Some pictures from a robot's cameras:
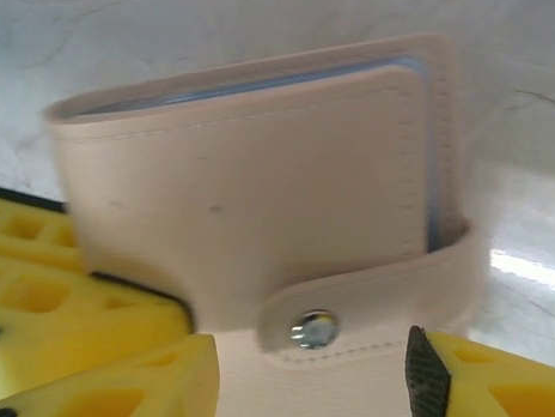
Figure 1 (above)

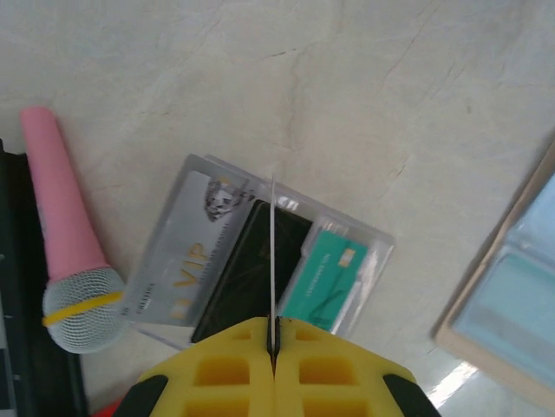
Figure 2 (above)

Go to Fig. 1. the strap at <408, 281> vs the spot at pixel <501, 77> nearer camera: The strap at <408, 281>
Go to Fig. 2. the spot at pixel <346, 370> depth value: 6.9 cm
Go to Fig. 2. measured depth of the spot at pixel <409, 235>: 22.0 cm
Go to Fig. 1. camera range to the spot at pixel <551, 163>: 11.9 cm
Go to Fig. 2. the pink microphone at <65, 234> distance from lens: 22.3 cm
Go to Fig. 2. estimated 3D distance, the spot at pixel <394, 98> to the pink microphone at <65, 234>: 23.4 cm
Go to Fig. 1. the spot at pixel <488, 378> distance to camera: 7.0 cm
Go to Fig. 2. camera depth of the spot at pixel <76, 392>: 24.5 cm
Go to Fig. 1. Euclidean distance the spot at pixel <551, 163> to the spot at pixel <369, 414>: 8.0 cm
